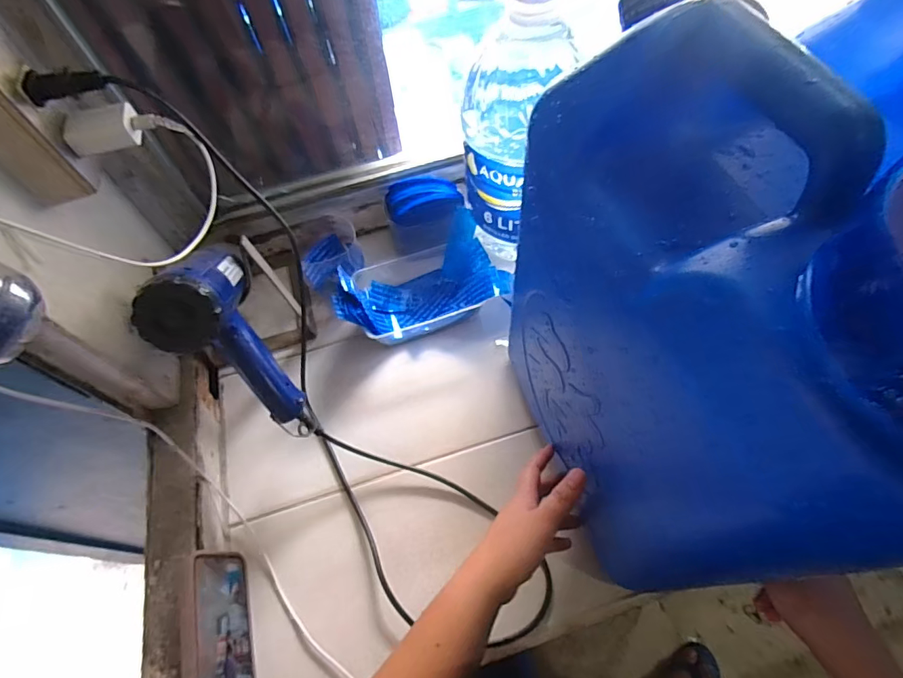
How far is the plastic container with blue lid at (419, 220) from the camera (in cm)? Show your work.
Edge pixels: (383, 204), (464, 204)
Physical size ~ 11.9 cm
Apparent size = 464 - 383 = 81 px
Focal length ~ 470 px
Distance = focal length * physical size / apparent size = 470 * 11.9 / 81 = 69.0 cm
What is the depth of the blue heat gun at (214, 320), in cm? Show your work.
Edge pixels: (206, 247), (282, 423)
Physical size ~ 19.8 cm
Apparent size = sqrt((282 - 206)**2 + (423 - 247)**2) = 192 px
Distance = focal length * physical size / apparent size = 470 * 19.8 / 192 = 48.5 cm
